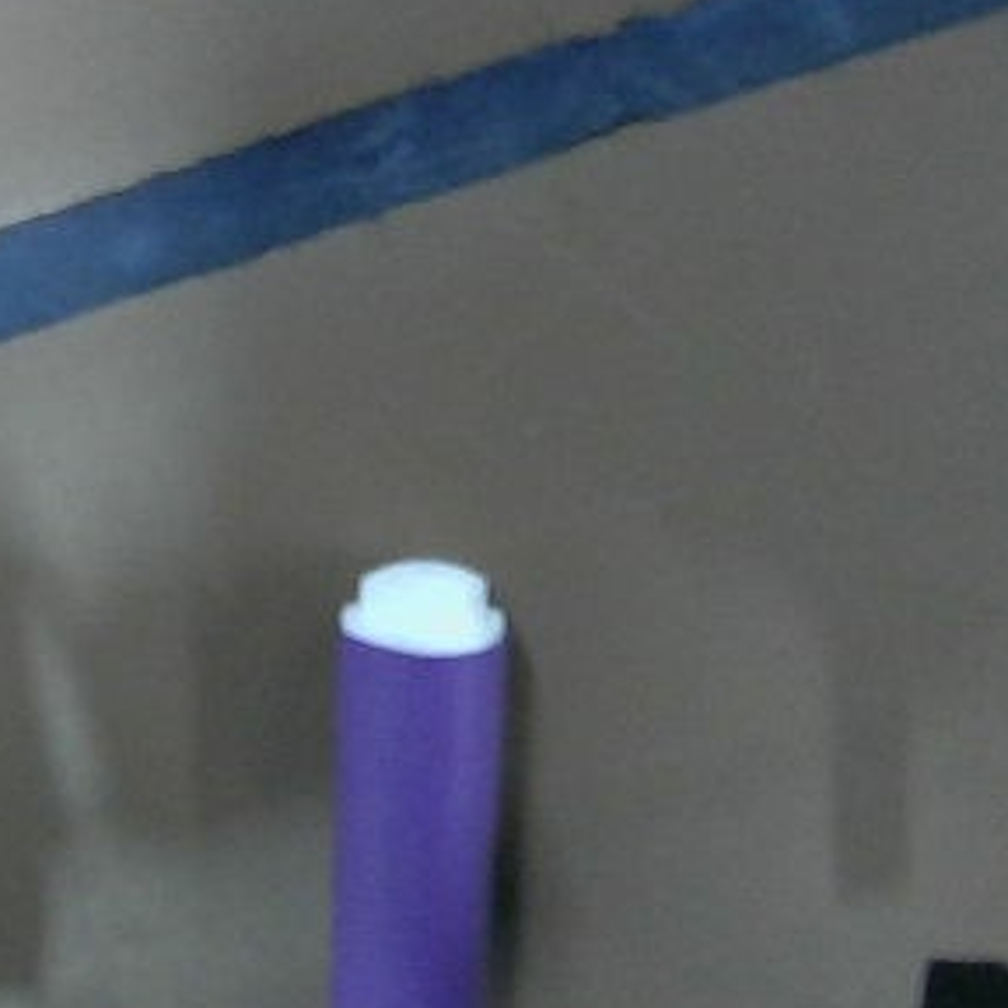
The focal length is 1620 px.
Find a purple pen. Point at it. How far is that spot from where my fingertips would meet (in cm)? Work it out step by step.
Where the fingertips would meet: at (452, 991), depth ≈ 16.0 cm
Purple pen: at (425, 631), depth ≈ 15.0 cm
Forward = object depth - fingertip depth = 15.0 - 16.0 = -1.0 cm
Right of the fingertips ≈ -0.3 cm
Down from the fingertips ≈ -3.7 cm
Straight-line distance = √(forward² + right² + down²) = √((-1.0)² + (-0.3)² + (-3.7)²) = 3.8 cm
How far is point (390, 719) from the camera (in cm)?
15.2
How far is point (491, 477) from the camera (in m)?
0.16
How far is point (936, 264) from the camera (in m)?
0.16
